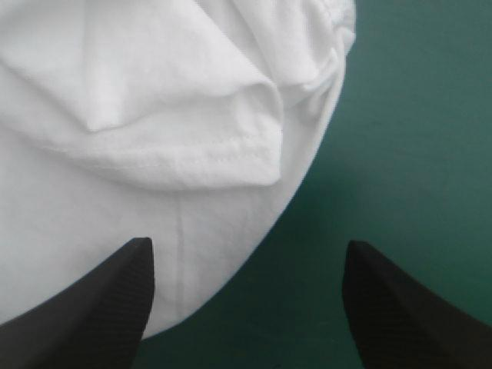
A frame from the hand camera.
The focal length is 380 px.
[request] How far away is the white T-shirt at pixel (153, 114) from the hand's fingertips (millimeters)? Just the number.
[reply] 59
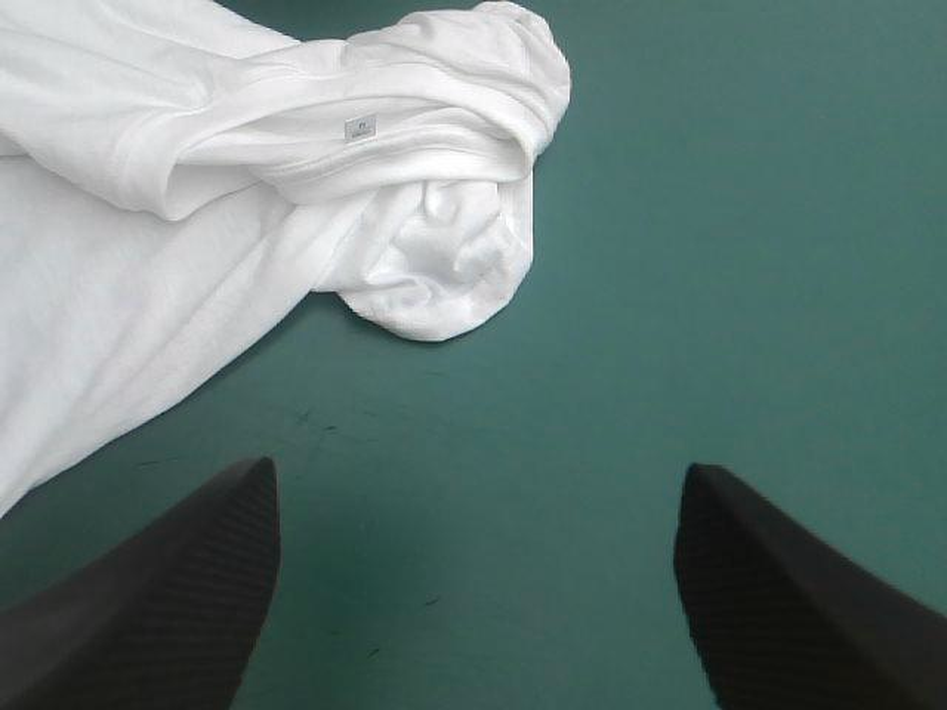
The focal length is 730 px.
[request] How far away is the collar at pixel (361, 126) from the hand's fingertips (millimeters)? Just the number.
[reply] 274
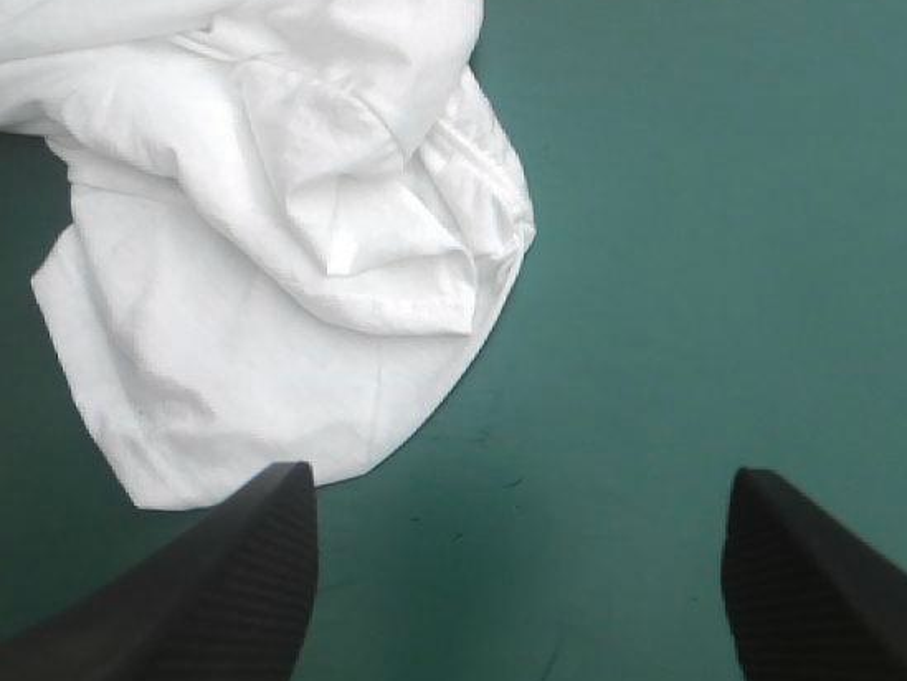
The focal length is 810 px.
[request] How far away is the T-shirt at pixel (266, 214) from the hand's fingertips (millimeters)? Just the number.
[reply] 256
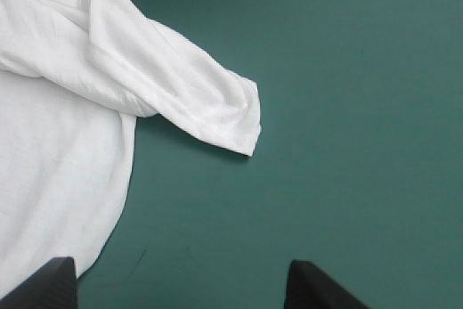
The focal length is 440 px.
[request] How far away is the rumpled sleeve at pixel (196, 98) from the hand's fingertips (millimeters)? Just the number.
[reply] 271
